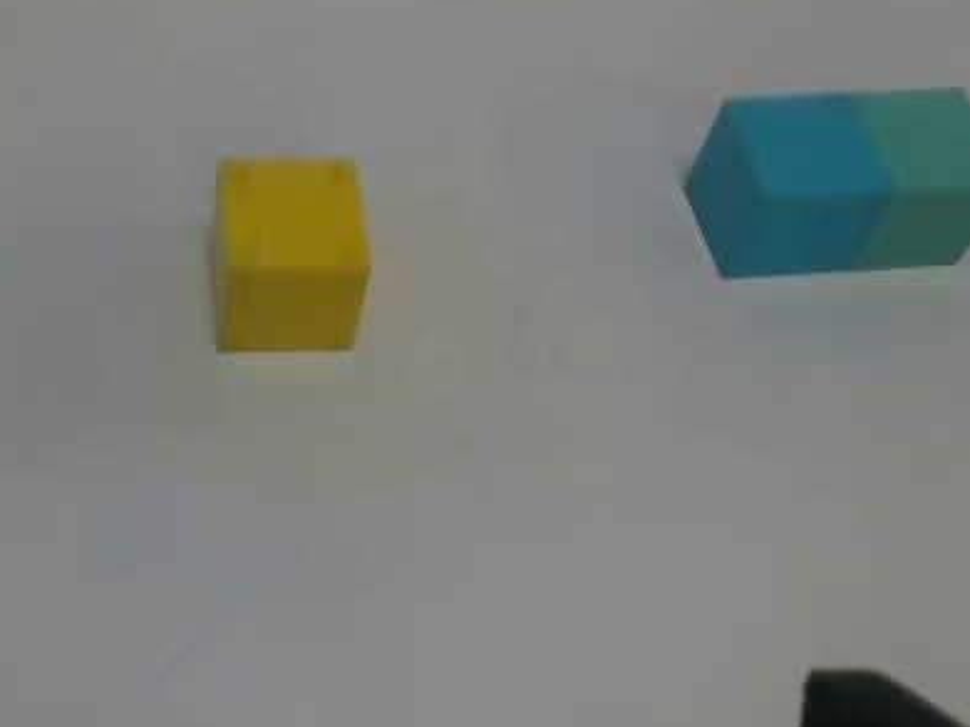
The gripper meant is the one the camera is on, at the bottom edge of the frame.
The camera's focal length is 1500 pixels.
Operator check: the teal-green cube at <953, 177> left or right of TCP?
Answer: right
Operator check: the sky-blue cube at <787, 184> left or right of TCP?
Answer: right
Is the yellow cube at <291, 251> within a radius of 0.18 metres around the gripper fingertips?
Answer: No.
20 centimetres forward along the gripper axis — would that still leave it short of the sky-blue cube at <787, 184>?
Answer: Yes.
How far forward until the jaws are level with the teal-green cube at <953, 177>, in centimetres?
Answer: 33.4
